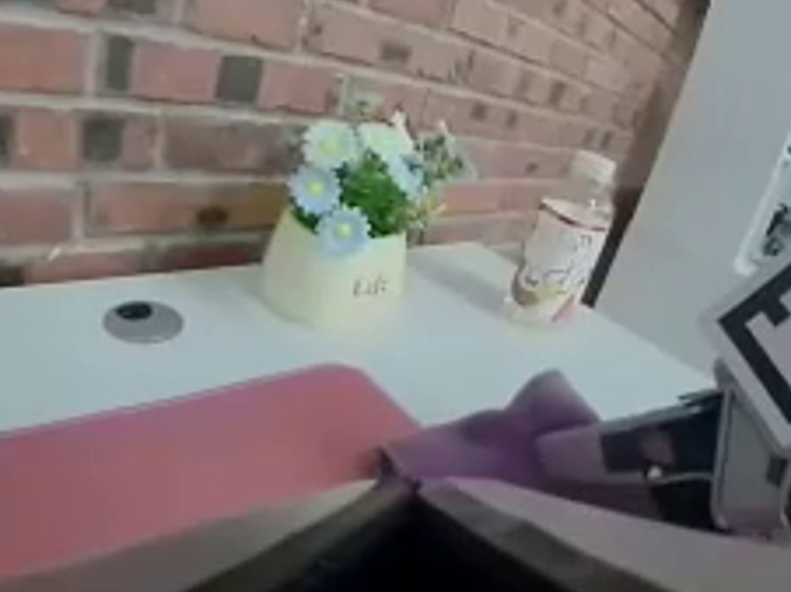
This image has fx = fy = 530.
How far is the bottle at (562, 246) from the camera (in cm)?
52.4
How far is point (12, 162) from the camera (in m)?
0.33
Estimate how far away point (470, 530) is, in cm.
8.4
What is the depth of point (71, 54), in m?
0.33
